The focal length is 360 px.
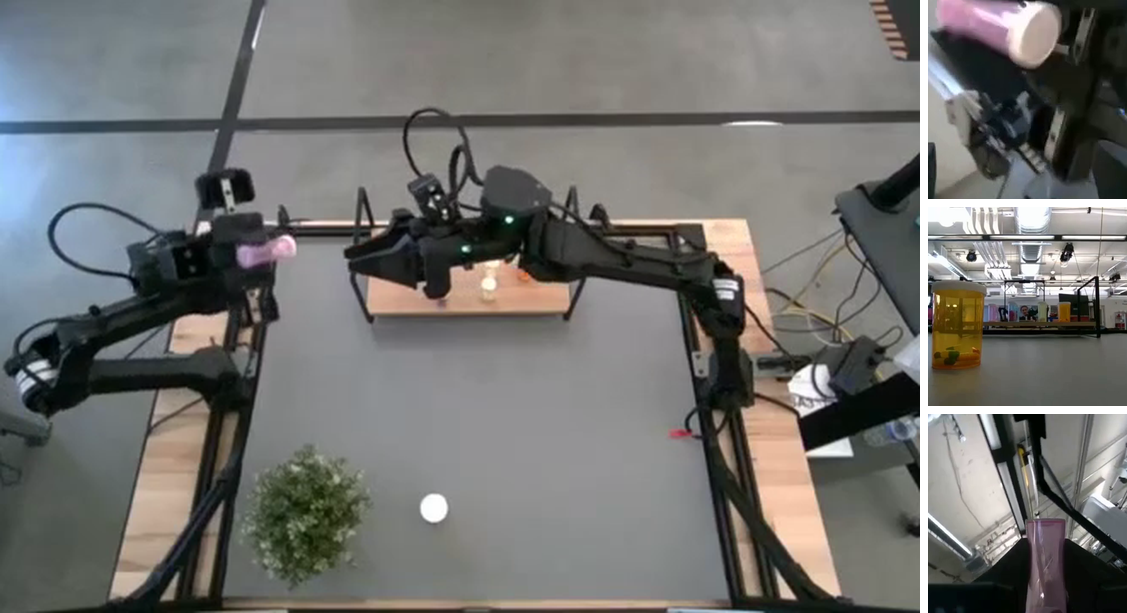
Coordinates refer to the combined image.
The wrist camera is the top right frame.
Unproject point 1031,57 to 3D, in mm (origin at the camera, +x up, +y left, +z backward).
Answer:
(22, -1, -190)

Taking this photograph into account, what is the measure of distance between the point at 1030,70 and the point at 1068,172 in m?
0.075

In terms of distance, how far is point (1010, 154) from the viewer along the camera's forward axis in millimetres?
2332

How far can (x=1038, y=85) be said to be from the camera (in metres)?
0.229

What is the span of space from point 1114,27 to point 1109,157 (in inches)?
5.58

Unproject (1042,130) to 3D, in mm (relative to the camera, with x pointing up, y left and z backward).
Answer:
(-23, -10, -273)

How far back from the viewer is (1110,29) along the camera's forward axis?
22.4 centimetres

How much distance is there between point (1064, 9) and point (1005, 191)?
3.721 metres

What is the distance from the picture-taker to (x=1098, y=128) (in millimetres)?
238

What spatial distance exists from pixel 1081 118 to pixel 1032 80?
0.130 feet

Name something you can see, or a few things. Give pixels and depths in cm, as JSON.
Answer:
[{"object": "bottle", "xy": [996, 21], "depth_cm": 18.6}]

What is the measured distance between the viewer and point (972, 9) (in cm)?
18.9

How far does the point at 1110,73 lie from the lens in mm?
230

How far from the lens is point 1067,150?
0.789 ft

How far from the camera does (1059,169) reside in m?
0.244
